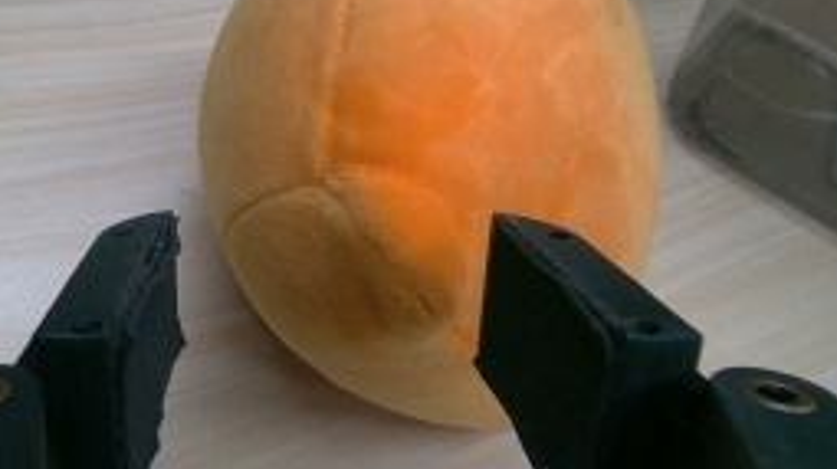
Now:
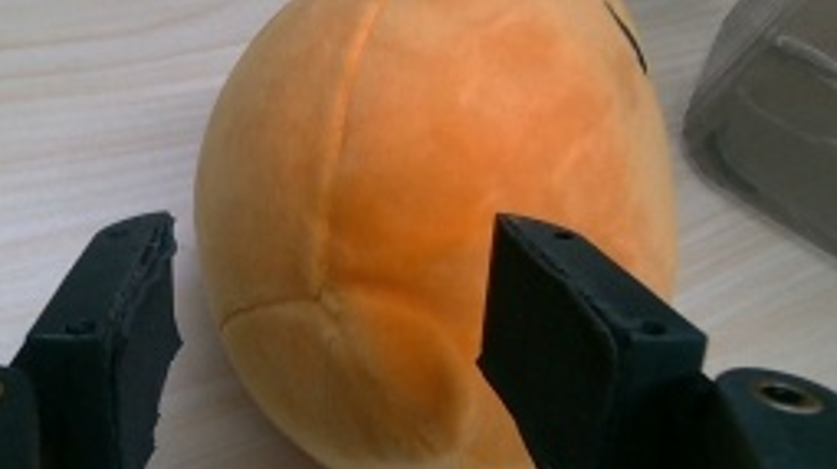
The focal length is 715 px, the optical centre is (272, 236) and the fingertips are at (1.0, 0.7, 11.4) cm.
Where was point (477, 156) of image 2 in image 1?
[472, 48]
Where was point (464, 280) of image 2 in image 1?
[461, 159]
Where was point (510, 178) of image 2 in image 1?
[503, 70]
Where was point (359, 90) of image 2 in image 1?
out of view
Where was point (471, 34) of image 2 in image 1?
out of view
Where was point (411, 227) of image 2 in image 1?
[411, 111]
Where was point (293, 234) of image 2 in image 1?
[298, 123]
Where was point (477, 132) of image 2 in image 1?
[472, 27]
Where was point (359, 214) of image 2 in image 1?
[361, 100]
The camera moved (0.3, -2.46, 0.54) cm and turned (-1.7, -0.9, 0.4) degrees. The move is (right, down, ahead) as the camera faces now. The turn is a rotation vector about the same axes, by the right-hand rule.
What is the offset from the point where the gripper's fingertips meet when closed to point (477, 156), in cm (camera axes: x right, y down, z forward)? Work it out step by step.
In image 1: (472, 48)
Lens distortion: small
Without the rotation = (472, 48) rotated by (1.7, 0.9, -0.4) degrees = (484, 23)
Disparity in y = 23 − 156 = -133 px
Pixels from centre = 23 − 236 = -213 px
Depth = (focal length × move down − pixels from centre × move ahead) / disparity = (715 × (-2.46) − (-213) × 0.54) / (-133) = (-1758.9 − (-115.02)) / (-133) = -1643.88 / (-133) = 12.4 cm
Right of the camera = (x − centre x) × depth / focal length = (477 − 272) × 12.4 / 715 = 3.6 cm
Down from the camera = (y − centre y) × depth / focal length = (156 − 236) × 12.4 / 715 = -1.4 cm
From the fingertips = (right, down, depth) − fingertips = (3.6, -1.4, 12.4) − (1.0, 0.7, 11.4) = (2.6, -2.1, 1.0) cm
If I closed now, would that point be between the fingertips? no
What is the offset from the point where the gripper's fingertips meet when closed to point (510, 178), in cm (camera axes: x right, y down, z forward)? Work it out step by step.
In image 1: (503, 70)
Lens distortion: small
Without the rotation = (503, 70) rotated by (1.7, 0.9, -0.4) degrees = (516, 45)
Disparity in y = 45 − 178 = -133 px
Pixels from centre = 45 − 236 = -191 px
Depth = (focal length × move down − pixels from centre × move ahead) / disparity = (715 × (-2.46) − (-191) × 0.54) / (-133) = (-1758.9 − (-103.14)) / (-133) = -1655.76 / (-133) = 12.4 cm
Right of the camera = (x − centre x) × depth / focal length = (510 − 272) × 12.4 / 715 = 4.1 cm
Down from the camera = (y − centre y) × depth / focal length = (178 − 236) × 12.4 / 715 = -1.0 cm
From the fingertips = (right, down, depth) − fingertips = (4.1, -1.0, 12.4) − (1.0, 0.7, 11.4) = (3.1, -1.7, 1.0) cm
If I closed now, would that point be between the fingertips? no
